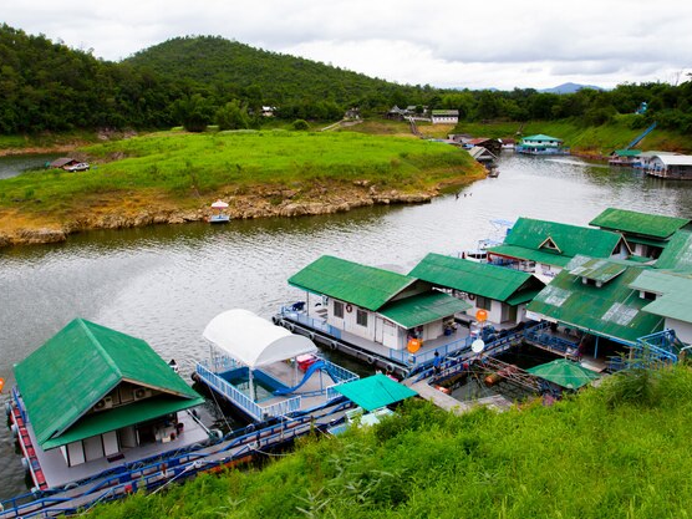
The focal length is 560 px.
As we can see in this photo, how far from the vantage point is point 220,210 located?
227 ft

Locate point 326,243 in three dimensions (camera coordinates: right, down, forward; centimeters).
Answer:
(-202, -168, 5778)

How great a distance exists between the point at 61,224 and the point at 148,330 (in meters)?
32.7

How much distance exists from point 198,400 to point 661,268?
29.1 meters

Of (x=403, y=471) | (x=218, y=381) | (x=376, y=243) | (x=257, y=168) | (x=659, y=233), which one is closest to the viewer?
(x=403, y=471)

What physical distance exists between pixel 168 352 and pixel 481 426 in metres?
20.8

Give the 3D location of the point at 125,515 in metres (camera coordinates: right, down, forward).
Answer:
(-6.23, 7.23, 15.56)

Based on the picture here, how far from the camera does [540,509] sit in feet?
42.1

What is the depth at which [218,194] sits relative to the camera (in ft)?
237

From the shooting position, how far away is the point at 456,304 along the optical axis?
33.2m

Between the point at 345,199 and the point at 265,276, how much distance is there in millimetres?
32389

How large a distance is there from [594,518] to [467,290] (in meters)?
22.8

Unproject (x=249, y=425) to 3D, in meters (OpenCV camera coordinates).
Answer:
(-4.38, 7.50, 25.10)

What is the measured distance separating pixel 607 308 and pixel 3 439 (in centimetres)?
3059

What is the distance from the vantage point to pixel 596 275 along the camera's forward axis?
102 ft

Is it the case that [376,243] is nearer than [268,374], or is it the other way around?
[268,374]

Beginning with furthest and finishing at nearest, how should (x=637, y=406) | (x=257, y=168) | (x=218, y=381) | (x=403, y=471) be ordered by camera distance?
(x=257, y=168), (x=218, y=381), (x=637, y=406), (x=403, y=471)

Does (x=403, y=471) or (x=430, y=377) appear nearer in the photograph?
(x=403, y=471)

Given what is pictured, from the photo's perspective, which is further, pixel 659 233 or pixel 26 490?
pixel 659 233

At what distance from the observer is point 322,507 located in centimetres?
1411

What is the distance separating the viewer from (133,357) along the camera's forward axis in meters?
23.9

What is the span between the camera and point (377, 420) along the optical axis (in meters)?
24.1

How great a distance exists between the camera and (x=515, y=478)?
48.0ft
